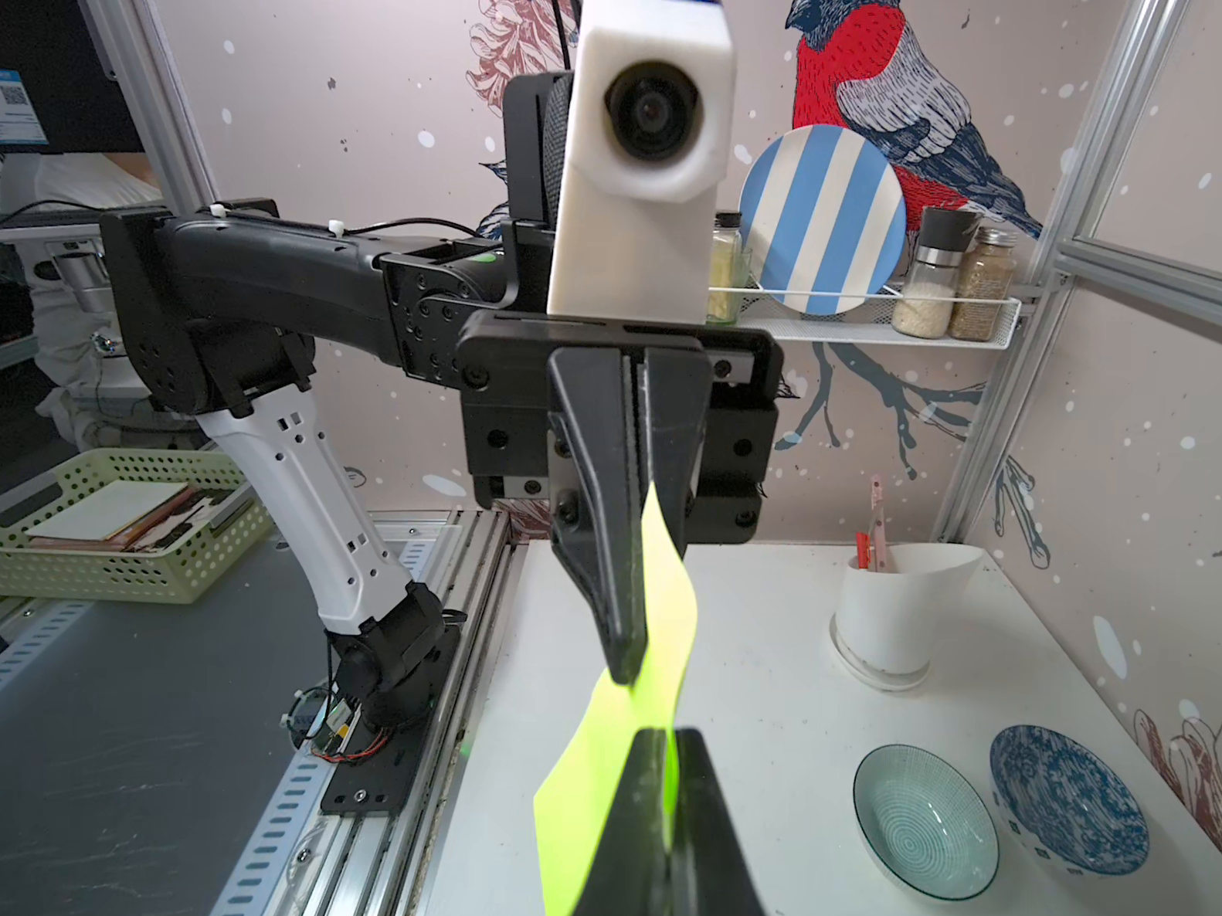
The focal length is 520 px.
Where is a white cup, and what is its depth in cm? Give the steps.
Location: (890, 615)
Edge pixels: (864, 681), (921, 543)
Apparent size = √((921 - 864)² + (681 - 543)²) = 149 px
True size ≈ 16.4 cm
Distance from the camera = focal length · true size / apparent size = 520 · 16.4 / 149 = 57.2 cm
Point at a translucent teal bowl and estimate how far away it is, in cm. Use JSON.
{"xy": [926, 825], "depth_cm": 45.7}
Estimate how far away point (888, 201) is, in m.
0.614
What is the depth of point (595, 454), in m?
0.123
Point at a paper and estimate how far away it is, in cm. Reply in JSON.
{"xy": [648, 700], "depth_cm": 9.6}
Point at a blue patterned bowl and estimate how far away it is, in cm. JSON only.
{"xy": [1070, 812], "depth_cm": 48.3}
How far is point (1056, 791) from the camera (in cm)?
49.7
